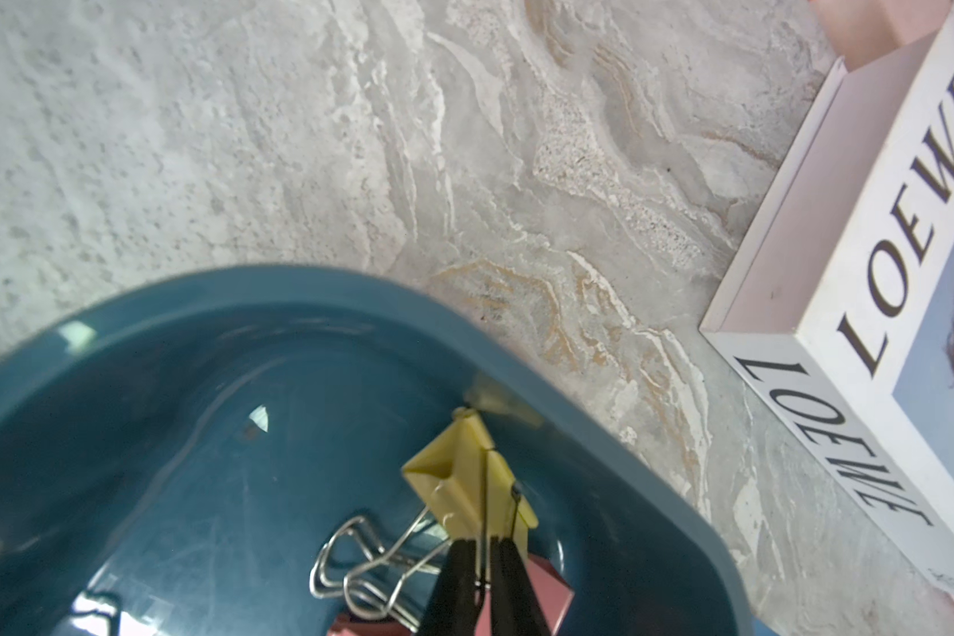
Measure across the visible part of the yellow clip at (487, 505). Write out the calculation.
Real size ≈ 4.5 cm
Edges: (435, 438), (525, 555)
Apparent size = √((525 - 435)² + (555 - 438)²) = 148 px
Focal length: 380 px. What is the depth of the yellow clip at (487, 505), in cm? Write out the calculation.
Distance = focal length × real size / apparent size = 380 × 4.5 / 148 = 11.6 cm
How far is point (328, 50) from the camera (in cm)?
12.0
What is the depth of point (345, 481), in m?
0.12
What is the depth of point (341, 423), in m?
0.12
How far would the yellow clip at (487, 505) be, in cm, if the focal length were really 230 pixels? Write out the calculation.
Distance = focal length × real size / apparent size = 230 × 4.5 / 148 = 7.0 cm
